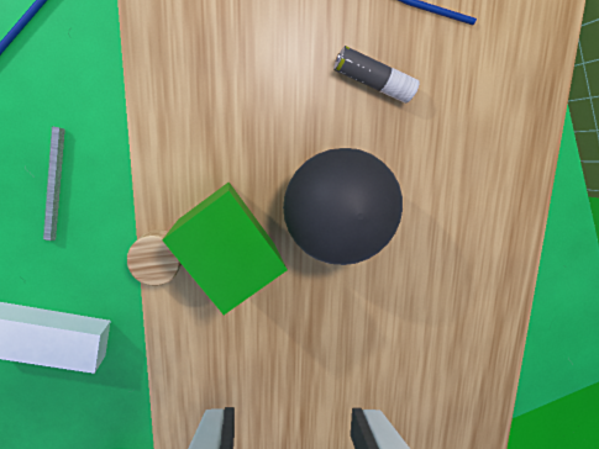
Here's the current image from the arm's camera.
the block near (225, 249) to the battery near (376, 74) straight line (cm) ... 14
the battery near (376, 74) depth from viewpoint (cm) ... 24
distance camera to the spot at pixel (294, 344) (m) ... 0.27
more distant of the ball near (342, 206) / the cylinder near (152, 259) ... cylinder
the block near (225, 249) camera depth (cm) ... 19
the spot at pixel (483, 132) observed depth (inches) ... 11
